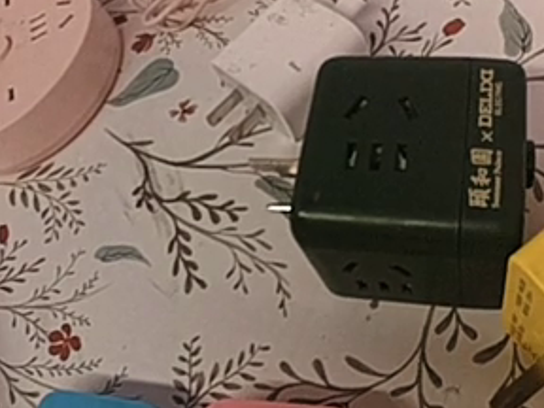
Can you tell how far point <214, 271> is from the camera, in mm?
220 mm or so.
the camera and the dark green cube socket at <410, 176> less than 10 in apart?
Yes.
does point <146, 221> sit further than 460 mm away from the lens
No.
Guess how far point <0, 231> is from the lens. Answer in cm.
Around 25.7 cm.
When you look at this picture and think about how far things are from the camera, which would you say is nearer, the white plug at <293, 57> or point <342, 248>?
Point <342, 248> is nearer the lens.
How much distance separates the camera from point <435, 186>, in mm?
Maybe 147 mm.
